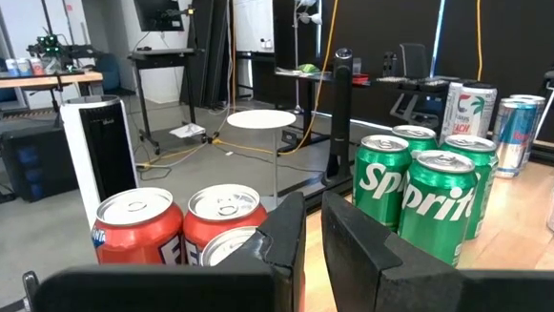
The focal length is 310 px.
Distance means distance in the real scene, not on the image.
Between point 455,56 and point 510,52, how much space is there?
0.452 metres

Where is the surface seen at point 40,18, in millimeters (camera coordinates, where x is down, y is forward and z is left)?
(-1877, 4179, 3231)

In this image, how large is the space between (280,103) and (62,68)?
10.560 ft

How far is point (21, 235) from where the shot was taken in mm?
1952

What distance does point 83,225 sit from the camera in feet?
6.725

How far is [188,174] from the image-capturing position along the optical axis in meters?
2.914

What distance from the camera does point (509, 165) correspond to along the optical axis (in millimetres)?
544

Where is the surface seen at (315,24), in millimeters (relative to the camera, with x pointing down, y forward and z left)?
(-1881, 4379, -545)

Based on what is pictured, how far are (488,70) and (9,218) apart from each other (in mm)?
4085

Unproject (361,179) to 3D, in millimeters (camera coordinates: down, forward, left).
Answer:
(28, 369, -102)

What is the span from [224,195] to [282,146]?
127.35 inches

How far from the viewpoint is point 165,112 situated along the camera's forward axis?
4.878 m

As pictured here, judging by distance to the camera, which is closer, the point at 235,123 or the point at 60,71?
the point at 235,123

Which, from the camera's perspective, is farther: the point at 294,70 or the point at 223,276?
the point at 294,70

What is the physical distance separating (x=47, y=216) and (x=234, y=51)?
12.555 ft

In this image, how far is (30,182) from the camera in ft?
7.676

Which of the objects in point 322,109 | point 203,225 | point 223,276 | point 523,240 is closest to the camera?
point 223,276

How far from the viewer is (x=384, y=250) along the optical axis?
0.064 m

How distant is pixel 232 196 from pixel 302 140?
10.296 feet

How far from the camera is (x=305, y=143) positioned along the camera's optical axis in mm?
3573

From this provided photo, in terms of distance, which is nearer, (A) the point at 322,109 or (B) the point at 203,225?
(B) the point at 203,225

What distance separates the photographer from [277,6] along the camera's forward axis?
463.7cm

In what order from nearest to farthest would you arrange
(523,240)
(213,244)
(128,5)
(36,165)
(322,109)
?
1. (213,244)
2. (523,240)
3. (36,165)
4. (322,109)
5. (128,5)
